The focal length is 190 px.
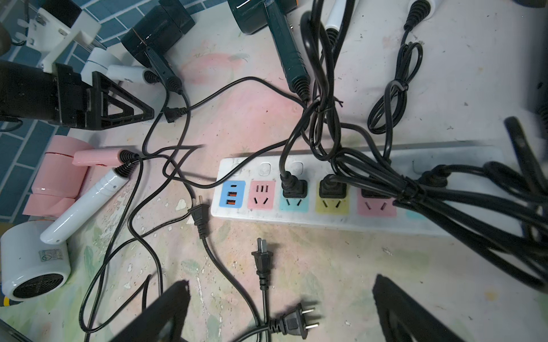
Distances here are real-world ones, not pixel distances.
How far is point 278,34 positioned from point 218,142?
0.188 meters

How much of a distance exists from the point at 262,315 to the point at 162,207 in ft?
0.755

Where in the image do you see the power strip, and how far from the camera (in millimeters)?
(326, 220), 202 millimeters

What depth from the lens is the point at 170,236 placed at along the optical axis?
30.4 cm

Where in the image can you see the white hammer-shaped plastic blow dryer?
(33, 266)

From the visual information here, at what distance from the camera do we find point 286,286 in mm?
223

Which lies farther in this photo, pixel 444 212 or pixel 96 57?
pixel 96 57

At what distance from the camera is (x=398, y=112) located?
225 millimetres

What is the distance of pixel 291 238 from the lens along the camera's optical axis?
0.238 meters

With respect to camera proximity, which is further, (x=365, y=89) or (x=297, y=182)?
(x=365, y=89)

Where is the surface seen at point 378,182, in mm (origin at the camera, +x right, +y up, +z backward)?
(76, -4, -142)

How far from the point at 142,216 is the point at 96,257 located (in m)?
0.116

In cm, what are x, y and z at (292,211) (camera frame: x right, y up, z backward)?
(1.9, -3.6, -21.7)

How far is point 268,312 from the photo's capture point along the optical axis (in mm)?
221

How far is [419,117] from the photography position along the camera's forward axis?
22.8cm

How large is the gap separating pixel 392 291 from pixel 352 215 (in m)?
0.119

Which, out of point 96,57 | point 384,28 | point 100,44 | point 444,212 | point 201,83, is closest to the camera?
point 444,212

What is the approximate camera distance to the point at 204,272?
0.870 ft

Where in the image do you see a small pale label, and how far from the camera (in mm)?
(50, 255), 329 mm

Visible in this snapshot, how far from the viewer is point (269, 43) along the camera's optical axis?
14.06 inches
